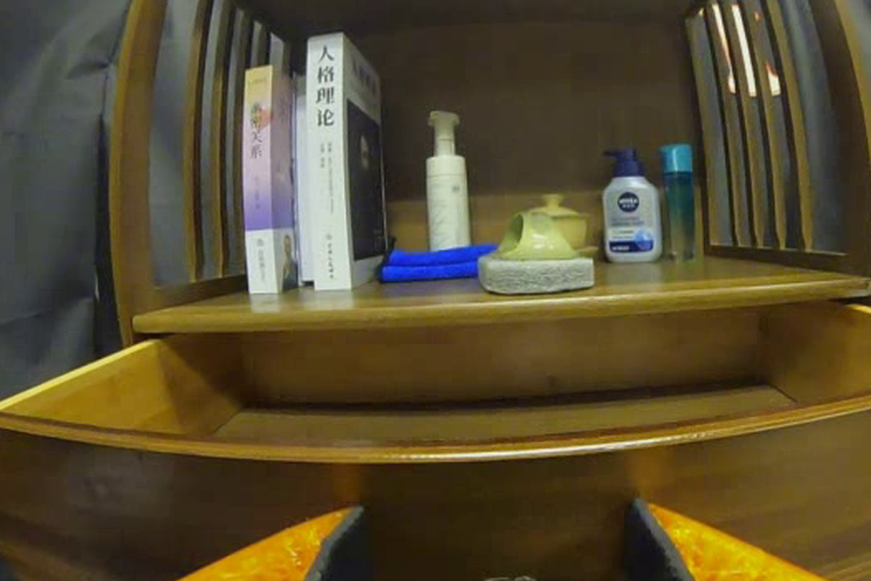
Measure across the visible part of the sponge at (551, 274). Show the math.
Real span ≈ 7.6 cm
Opposite edges: (477, 274), (593, 274)
Span in pixels = 593 − 477 = 116 px
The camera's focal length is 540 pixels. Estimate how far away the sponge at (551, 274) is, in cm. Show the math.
Distance from the camera = focal length × real span / span in pixels = 540 × 7.6 / 116 = 35.4 cm
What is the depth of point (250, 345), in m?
0.456
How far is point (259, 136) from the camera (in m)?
0.436
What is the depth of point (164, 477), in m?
0.131
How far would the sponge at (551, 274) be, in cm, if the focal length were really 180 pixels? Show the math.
Distance from the camera = focal length × real span / span in pixels = 180 × 7.6 / 116 = 11.8 cm
